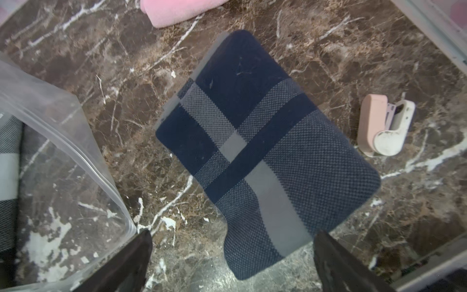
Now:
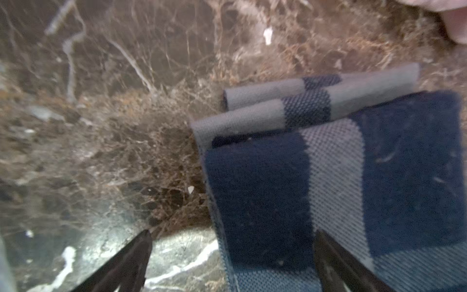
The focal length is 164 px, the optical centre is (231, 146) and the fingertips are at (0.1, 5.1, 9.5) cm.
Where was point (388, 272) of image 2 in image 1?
[244, 130]
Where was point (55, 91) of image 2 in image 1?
[118, 146]
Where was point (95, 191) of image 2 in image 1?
[139, 173]
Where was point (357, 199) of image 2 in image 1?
[215, 108]
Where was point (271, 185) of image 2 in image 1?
[178, 128]
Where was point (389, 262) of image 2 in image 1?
[244, 125]
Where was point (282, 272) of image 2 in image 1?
[207, 162]
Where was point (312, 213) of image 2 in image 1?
[203, 128]
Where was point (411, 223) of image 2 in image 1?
[242, 100]
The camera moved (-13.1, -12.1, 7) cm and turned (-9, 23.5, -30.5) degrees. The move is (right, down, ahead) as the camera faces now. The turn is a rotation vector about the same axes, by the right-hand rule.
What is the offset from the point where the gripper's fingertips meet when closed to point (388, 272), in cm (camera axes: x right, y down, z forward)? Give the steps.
Match in image 1: (244, 130)
Lens distortion: small
Corrected for the turn = (244, 130) rotated by (9, -23.5, 30.5) degrees = (192, 94)
Shift in x = 192 - 388 = -196 px
Pixels from centre = 192 - 231 = -39 px
Depth = (focal length * move right - pixels from centre * move ahead) / shift = (164 * (-13.1) - (-39) * 7) / (-196) = (-2148.4 - (-273)) / (-196) = -1875.4 / (-196) = 9.6 cm
Right of the camera ≈ 9.2 cm
Down from the camera ≈ 6.9 cm
From the fingertips = (right, down, depth) - fingertips = (9.2, 6.9, 9.6) - (0.1, 5.1, 9.5) = (9.1, 1.8, 0.1) cm
Between the fingers? no
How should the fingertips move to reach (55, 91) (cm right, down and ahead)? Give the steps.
Match in image 1: (118, 146)
Lens distortion: small
Corrected for the turn = (118, 146) rotated by (9, -23.5, 30.5) degrees = (-2, -4)
Shift in y = -4 - 91 = -95 px
Pixels from centre = -4 - 146 = -150 px
Depth = (focal length * move down - pixels from centre * move ahead) / shift = (164 * (-12.1) - (-150) * 7) / (-95) = (-1984.4 - (-1050)) / (-95) = -934.4 / (-95) = 9.8 cm
Right of the camera ≈ -10.6 cm
Down from the camera ≈ -3.1 cm
From the fingertips = (right, down, depth) - fingertips = (-10.6, -3.1, 9.8) - (0.1, 5.1, 9.5) = (-10.7, -8.2, 0.3) cm
Between the fingers? no
